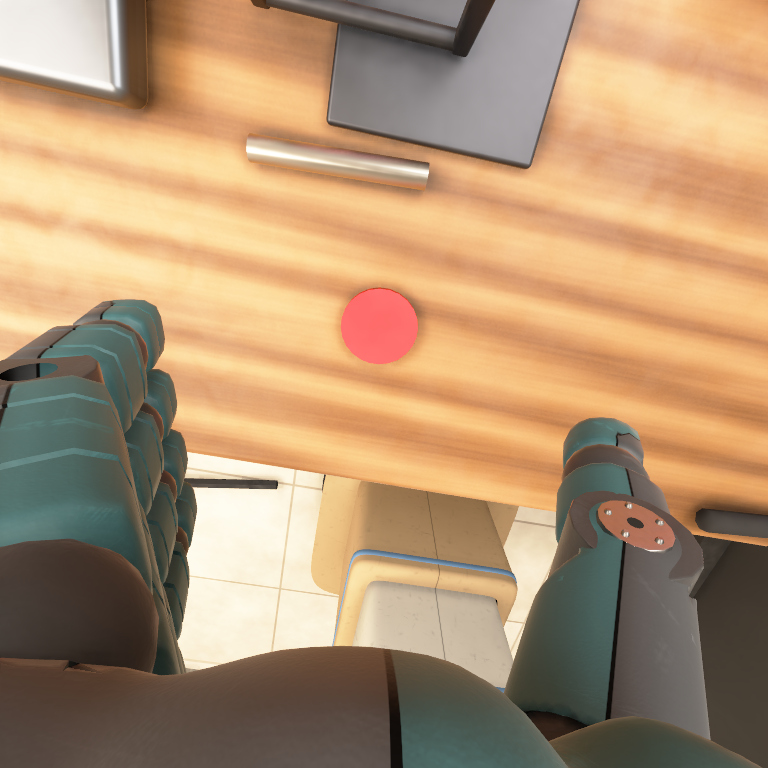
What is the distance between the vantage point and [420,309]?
29.2 cm

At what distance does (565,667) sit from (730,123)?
12.94 inches

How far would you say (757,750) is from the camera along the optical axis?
3.541 feet

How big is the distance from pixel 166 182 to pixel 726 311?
40.0cm

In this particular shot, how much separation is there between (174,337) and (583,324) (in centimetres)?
30.4

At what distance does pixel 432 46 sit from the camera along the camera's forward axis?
0.227 m

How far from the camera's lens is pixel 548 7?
0.220 meters

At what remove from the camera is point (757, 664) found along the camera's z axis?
43.95 inches

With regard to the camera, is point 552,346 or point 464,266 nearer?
point 464,266

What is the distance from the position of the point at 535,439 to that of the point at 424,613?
1.723 feet

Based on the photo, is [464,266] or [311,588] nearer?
[464,266]

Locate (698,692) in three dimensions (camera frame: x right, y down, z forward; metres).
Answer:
(0.059, 0.058, 0.075)

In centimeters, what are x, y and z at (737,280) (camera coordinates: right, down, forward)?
(25.0, -7.3, 28.3)

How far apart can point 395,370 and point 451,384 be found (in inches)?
1.79

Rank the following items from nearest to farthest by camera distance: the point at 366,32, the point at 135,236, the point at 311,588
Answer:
the point at 366,32 < the point at 135,236 < the point at 311,588

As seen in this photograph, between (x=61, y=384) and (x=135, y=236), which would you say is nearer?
(x=61, y=384)

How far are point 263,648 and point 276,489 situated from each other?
0.749 meters

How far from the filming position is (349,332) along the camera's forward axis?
292 millimetres

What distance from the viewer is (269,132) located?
0.819 ft

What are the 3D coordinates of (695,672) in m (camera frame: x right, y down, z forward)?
(0.061, 0.056, 0.078)

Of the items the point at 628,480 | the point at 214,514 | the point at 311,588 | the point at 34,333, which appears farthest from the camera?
the point at 311,588

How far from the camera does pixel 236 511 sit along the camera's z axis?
1.284 meters

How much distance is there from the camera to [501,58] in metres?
0.229
